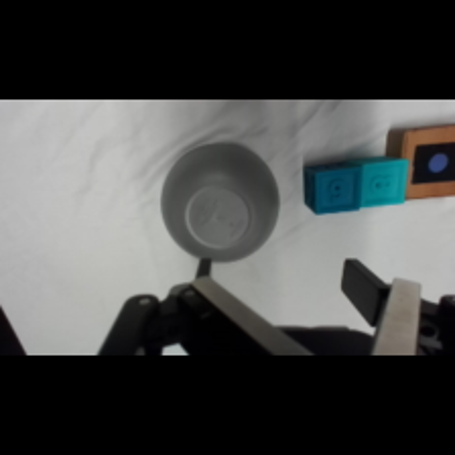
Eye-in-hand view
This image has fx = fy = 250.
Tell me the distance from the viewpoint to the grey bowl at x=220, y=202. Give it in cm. I'd say 30.3 cm.
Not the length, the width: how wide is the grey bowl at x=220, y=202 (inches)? Looks like 6.1 in.
